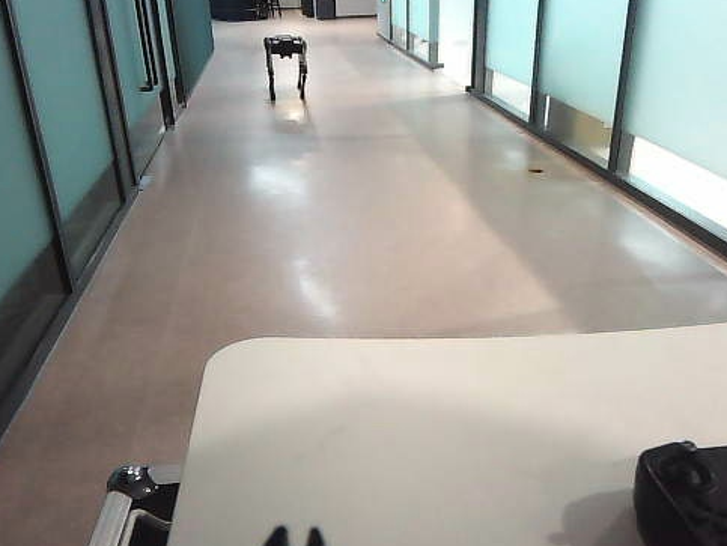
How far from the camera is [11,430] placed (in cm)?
169.3

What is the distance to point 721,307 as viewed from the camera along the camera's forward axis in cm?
217.4

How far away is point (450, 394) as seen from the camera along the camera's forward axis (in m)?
0.536

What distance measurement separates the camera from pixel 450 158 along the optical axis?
3.868 meters

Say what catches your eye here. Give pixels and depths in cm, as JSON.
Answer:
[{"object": "controller", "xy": [712, 527], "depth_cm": 35.5}]

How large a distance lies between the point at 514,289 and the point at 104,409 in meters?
1.348

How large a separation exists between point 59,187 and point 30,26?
508 millimetres

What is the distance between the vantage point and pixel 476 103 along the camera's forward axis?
5.234 meters

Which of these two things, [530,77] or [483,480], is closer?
[483,480]

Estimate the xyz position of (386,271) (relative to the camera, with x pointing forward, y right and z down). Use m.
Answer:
(2.503, 0.083, -0.005)

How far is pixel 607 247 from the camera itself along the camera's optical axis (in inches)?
104.27

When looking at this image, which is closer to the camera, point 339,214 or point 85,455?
point 85,455

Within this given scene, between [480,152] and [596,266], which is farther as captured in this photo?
[480,152]

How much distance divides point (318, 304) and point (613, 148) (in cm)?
186.3

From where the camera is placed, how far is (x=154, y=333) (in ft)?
6.989

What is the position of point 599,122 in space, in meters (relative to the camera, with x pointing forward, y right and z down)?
(3.511, 1.205, -0.768)

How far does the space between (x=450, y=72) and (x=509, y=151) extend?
8.004ft

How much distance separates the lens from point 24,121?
6.644 ft
